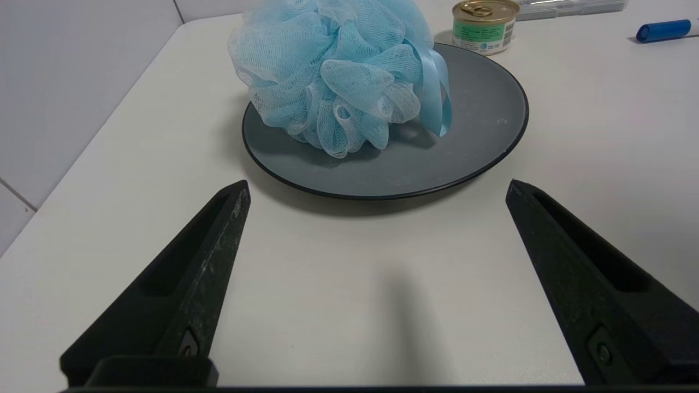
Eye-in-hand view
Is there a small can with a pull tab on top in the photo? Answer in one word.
Yes
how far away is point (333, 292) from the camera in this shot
0.20 m, roughly.
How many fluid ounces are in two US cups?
There are 16 US fluid ounces in two US cups.
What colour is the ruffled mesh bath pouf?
The bath pouf is light blue.
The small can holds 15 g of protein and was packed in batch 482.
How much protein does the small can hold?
15 g of protein
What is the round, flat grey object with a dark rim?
It is a plate.
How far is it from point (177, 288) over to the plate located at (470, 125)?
My estimate is 0.25 m.
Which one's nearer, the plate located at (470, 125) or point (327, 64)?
That's point (327, 64).
